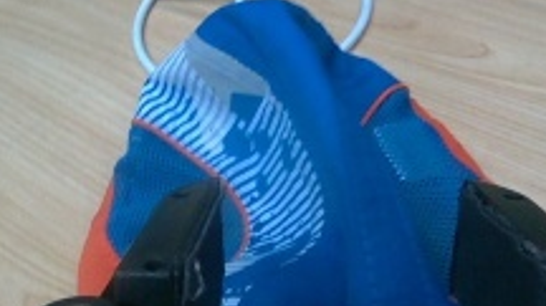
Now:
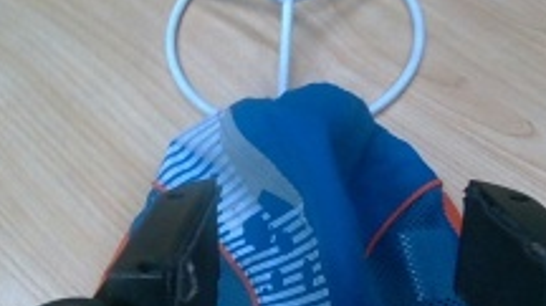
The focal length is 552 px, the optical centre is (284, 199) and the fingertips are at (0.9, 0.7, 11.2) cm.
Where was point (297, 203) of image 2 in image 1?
[263, 91]
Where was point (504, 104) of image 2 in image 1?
[456, 34]
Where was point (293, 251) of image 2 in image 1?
[272, 147]
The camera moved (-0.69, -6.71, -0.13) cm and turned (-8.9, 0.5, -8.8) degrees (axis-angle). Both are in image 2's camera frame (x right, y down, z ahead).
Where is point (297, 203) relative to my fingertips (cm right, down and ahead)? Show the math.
Same point in image 1: (263, 91)
Lens distortion: small
Corrected for the turn = (263, 91) rotated by (8.9, -0.5, 8.8) degrees = (281, -4)
Parallax in y = -4 - 203 = -207 px
Pixels from centre = -4 - 199 = -203 px
Depth = (focal length × move down - pixels from centre × move ahead) / parallax = (552 × (-6.71) - (-203) × (-0.13)) / (-207) = (-3703.92 - 26.39) / (-207) = -3730.31 / (-207) = 18.0 cm
Right of the camera = (x - centre x) × depth / focal length = (297 - 284) × 18.0 / 552 = 0.4 cm
Down from the camera = (y - centre y) × depth / focal length = (203 - 199) × 18.0 / 552 = 0.1 cm
From the fingertips = (right, down, depth) - fingertips = (0.4, 0.1, 18.0) - (0.9, 0.7, 11.2) = (-0.5, -0.6, 6.8) cm
If I closed now, would that point be between the fingertips? no
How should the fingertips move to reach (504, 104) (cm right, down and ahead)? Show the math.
Same point in image 1: (456, 34)
Lens distortion: small
Corrected for the turn = (456, 34) rotated by (8.9, -0.5, 8.8) degrees = (492, -33)
Parallax in y = -33 - 104 = -137 px
Pixels from centre = -33 - 199 = -232 px
Depth = (focal length × move down - pixels from centre × move ahead) / parallax = (552 × (-6.71) - (-232) × (-0.13)) / (-137) = (-3703.92 - 30.16) / (-137) = -3734.08 / (-137) = 27.3 cm
Right of the camera = (x - centre x) × depth / focal length = (504 - 284) × 27.3 / 552 = 10.9 cm
Down from the camera = (y - centre y) × depth / focal length = (104 - 199) × 27.3 / 552 = -4.7 cm
From the fingertips = (right, down, depth) - fingertips = (10.9, -4.7, 27.3) - (0.9, 0.7, 11.2) = (10.0, -5.4, 16.1) cm
If I closed now, would that point be between the fingertips? no
